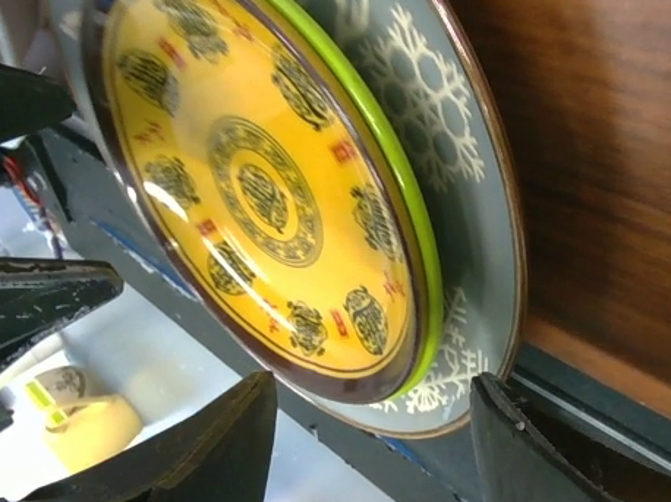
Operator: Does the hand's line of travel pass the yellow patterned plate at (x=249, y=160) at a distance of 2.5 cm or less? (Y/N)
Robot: N
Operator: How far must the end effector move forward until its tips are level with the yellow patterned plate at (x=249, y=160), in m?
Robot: roughly 0.071 m
